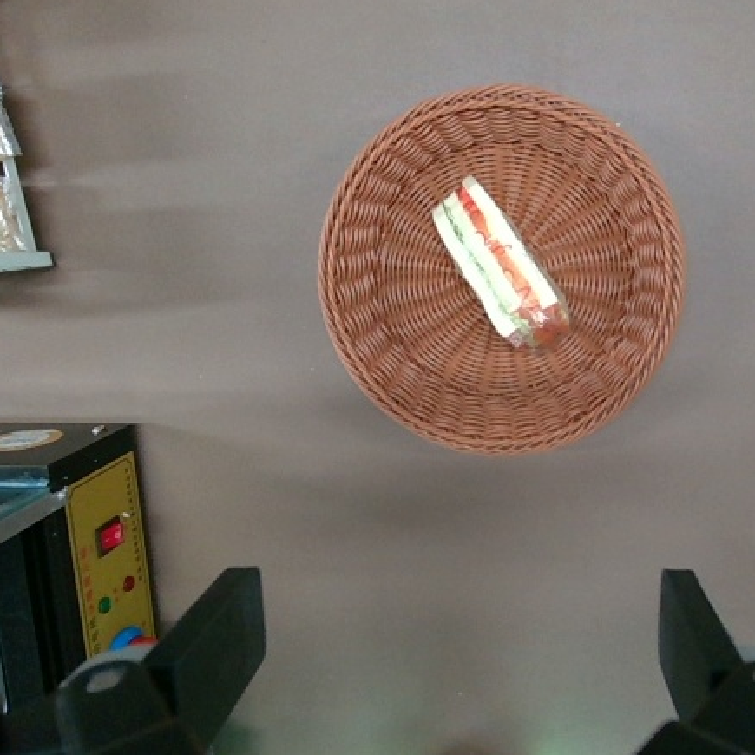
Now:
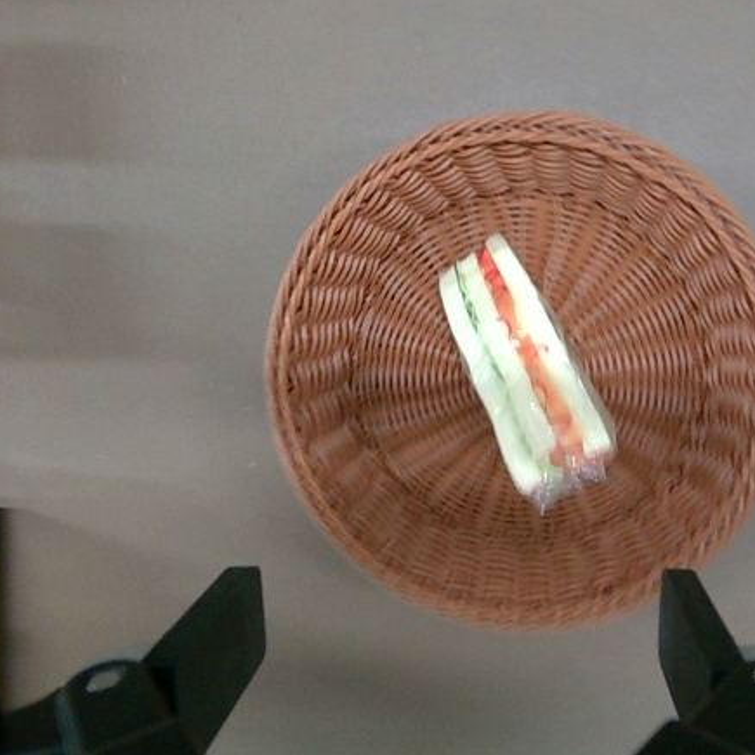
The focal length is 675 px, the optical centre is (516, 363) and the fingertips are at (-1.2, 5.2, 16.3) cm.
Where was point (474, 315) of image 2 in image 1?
[459, 232]
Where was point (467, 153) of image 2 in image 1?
[441, 120]
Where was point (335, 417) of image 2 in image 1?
[370, 322]
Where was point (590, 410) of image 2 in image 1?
[546, 285]
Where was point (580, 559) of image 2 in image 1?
[556, 405]
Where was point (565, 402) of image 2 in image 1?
[526, 278]
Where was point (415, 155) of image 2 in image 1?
[405, 126]
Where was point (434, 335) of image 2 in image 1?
[433, 255]
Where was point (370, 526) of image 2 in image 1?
[404, 396]
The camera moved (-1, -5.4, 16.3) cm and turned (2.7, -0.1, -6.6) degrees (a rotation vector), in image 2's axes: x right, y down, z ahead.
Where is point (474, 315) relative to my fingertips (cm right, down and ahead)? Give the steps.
Match in image 1: (459, 232)
Lens distortion: small
Without the rotation = (459, 232) rotated by (-2.7, 0.1, 6.6) degrees = (474, 259)
Shift in y = 259 - 315 = -56 px
Pixels from centre = 259 - 363 = -104 px
Depth = (focal length * move down - pixels from centre * move ahead) / shift = (675 * (-5.4) - (-104) * 16.3) / (-56) = (-3645 - (-1695.2)) / (-56) = -1949.8 / (-56) = 34.8 cm
Right of the camera = (x - centre x) * depth / focal length = (474 - 516) * 34.8 / 675 = -2.2 cm
Down from the camera = (y - centre y) * depth / focal length = (315 - 363) * 34.8 / 675 = -2.5 cm
Offset = (right, down, depth) - fingertips = (-2.2, -2.5, 34.8) - (-1.2, 5.2, 16.3) = (-1.0, -7.7, 18.5) cm
Between the fingers? no
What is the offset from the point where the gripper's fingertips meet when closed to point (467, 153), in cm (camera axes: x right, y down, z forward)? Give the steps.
Match in image 1: (441, 120)
Lens distortion: small
Without the rotation = (441, 120) rotated by (-2.7, 0.1, 6.6) degrees = (470, 149)
Shift in y = 149 - 153 = -4 px, too small to triangulate
Estimated depth: about 36.4 cm
Right of the camera = (x - centre x) * depth / focal length = (467 - 516) * 36.4 / 675 = -2.6 cm
Down from the camera = (y - centre y) * depth / focal length = (153 - 363) * 36.4 / 675 = -11.3 cm
Offset = (right, down, depth) - fingertips = (-2.6, -11.3, 36.4) - (-1.2, 5.2, 16.3) = (-1.4, -16.5, 20.1) cm
Between the fingers? no
